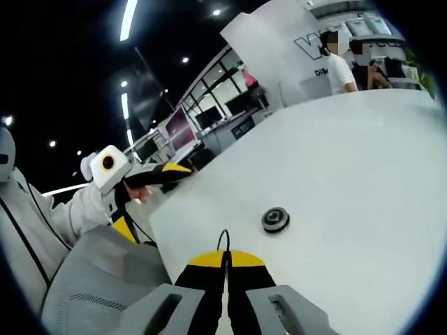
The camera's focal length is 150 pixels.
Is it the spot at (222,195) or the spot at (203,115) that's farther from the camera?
The spot at (203,115)
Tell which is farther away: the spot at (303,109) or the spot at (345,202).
The spot at (303,109)
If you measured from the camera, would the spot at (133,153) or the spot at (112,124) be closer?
The spot at (112,124)
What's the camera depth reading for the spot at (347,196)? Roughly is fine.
17 centimetres
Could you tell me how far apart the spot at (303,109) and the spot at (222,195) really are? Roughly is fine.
71 centimetres
